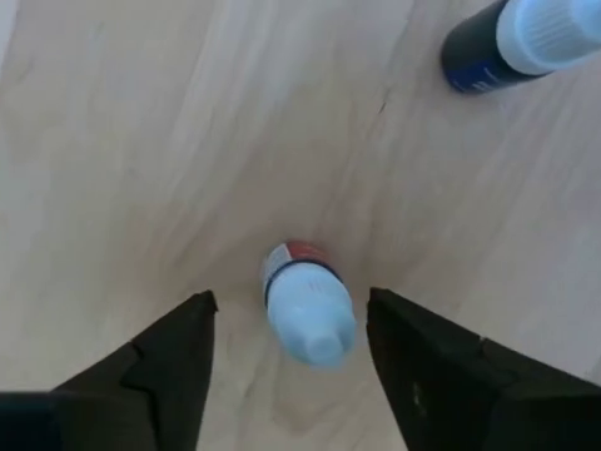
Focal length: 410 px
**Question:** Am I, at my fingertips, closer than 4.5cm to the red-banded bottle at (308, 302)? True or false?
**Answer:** true

